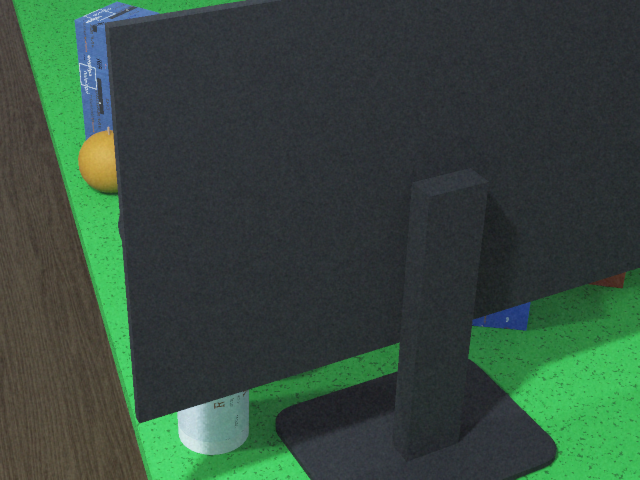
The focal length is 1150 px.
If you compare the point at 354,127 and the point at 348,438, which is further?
the point at 348,438

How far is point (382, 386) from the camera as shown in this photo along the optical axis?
1.10 meters

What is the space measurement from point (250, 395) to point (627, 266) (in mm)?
377

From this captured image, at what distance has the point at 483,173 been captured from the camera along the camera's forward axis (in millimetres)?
927

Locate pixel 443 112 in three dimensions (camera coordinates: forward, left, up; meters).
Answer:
(0.875, -0.094, 0.097)

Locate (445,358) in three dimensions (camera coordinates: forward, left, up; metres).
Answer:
(0.974, -0.106, -0.100)

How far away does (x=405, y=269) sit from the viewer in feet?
3.07

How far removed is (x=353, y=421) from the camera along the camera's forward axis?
1061 millimetres

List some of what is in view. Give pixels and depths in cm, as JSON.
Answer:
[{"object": "monitor", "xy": [368, 208], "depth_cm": 88.6}]

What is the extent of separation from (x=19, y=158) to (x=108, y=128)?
1912 mm

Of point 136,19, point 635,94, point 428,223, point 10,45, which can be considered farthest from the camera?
point 10,45

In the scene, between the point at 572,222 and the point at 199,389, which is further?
the point at 572,222

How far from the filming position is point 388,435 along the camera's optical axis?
1046 mm

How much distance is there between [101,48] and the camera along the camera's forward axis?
55.17 inches

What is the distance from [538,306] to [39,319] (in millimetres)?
1590

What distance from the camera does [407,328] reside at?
956 mm

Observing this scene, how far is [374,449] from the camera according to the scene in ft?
3.38

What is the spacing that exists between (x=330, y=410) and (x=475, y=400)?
0.14 metres
